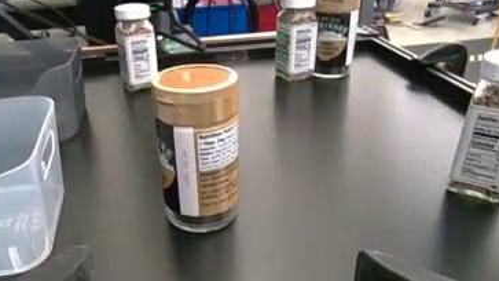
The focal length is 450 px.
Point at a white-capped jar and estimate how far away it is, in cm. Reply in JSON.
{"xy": [136, 40], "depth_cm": 57.9}
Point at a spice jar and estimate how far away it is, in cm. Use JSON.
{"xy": [194, 88], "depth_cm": 28.3}
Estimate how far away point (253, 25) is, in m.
2.09
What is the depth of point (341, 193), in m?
0.37
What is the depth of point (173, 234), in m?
0.34
